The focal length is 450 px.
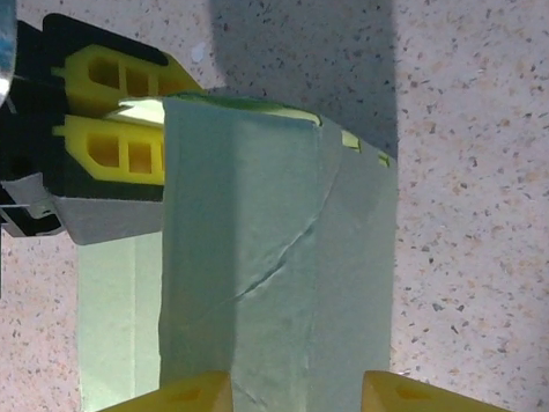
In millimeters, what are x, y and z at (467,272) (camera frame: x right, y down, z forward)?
(83, 29, 192)

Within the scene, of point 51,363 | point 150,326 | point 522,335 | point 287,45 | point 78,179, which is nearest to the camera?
point 78,179

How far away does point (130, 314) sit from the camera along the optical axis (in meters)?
0.263

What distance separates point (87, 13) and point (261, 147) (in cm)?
22.1

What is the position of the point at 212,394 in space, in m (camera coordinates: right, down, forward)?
(-0.011, 0.033, 0.078)

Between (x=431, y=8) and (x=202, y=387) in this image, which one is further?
(x=431, y=8)

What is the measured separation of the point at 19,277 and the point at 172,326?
24.8 cm

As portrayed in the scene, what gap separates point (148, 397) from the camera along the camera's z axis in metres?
0.077

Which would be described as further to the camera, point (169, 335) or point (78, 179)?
point (78, 179)

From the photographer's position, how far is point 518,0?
0.588 feet

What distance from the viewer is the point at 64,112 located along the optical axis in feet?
0.474

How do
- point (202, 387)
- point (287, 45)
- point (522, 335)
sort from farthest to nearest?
point (287, 45)
point (522, 335)
point (202, 387)

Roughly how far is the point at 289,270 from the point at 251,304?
0.035ft

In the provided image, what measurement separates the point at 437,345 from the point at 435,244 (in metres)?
0.046

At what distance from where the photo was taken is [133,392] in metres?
0.266

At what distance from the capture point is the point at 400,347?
20.4 centimetres

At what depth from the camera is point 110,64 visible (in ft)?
0.490

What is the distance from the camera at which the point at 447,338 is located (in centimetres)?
19.6

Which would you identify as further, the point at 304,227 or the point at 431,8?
the point at 431,8

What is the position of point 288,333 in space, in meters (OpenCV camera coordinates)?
(0.003, 0.026, 0.091)

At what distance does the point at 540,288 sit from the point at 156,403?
0.168m

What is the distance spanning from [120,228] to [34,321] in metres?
0.180

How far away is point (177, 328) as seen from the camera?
95 mm
